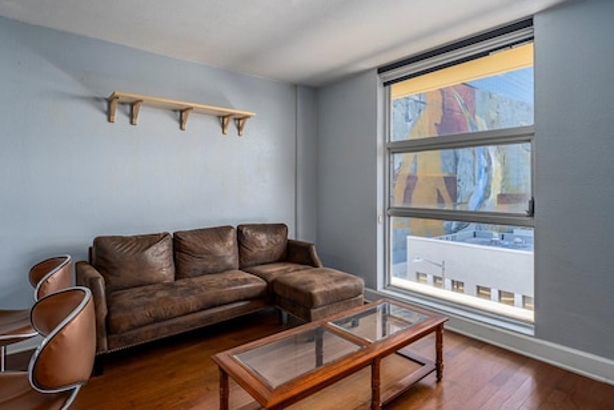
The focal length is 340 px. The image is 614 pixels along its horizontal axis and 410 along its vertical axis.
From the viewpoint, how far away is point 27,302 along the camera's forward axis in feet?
9.82

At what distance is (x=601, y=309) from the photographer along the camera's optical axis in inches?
80.9

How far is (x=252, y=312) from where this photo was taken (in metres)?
3.21

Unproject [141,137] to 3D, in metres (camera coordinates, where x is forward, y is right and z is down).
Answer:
(3.35, -1.50, -0.64)

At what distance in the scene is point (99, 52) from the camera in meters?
3.12

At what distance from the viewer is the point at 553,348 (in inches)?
89.9

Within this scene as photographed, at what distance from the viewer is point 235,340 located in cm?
296

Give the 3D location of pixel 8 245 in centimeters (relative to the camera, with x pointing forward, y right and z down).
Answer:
(288, -220, 29)

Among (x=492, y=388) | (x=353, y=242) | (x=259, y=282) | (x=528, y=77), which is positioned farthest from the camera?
(x=353, y=242)

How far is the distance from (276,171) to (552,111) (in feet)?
9.40

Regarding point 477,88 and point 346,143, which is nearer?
point 477,88

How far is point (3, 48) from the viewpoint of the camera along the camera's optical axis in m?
2.81

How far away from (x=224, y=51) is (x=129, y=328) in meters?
2.42

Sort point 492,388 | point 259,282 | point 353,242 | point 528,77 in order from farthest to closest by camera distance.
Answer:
point 353,242 > point 259,282 > point 528,77 > point 492,388

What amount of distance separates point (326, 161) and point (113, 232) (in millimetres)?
2312

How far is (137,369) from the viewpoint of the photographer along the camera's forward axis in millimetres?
2582

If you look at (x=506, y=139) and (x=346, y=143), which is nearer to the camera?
(x=506, y=139)

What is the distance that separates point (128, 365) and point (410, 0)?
3197mm

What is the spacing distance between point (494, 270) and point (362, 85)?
91.5 inches

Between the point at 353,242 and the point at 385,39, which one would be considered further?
the point at 353,242

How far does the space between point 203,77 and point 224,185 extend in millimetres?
1147

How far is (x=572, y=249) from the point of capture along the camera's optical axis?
7.14 feet

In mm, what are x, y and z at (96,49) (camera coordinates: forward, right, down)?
(3111, -1789, -1352)
